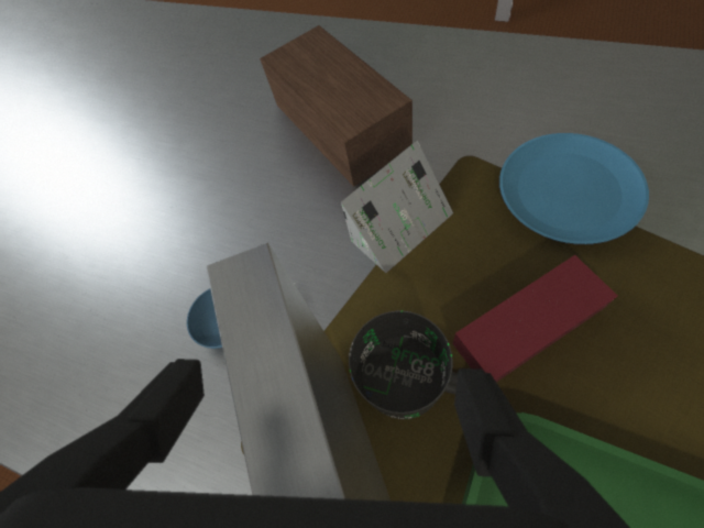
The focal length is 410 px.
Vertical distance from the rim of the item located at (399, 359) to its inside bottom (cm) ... 6
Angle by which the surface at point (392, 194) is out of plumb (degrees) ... 37
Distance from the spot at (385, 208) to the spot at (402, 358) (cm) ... 16
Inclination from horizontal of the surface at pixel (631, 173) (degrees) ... 31
